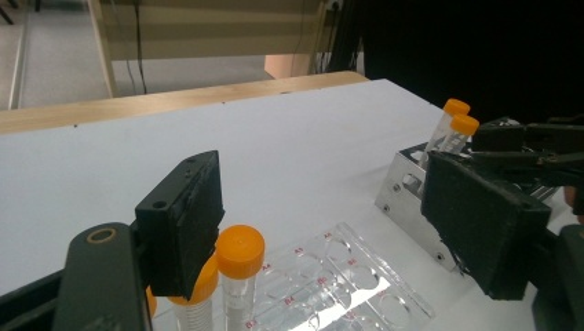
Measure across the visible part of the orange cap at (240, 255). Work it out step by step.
Real size ≈ 2.2 cm
Edge pixels: (240, 225), (240, 279)
Apparent size = 279 − 225 = 54 px
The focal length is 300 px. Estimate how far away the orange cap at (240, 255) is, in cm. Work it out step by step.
Depth = focal length × real size ÷ apparent size = 300 × 2.2 ÷ 54 = 12.2 cm
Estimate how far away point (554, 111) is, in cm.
89.8
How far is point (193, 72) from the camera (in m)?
2.160
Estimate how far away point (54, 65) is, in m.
2.048
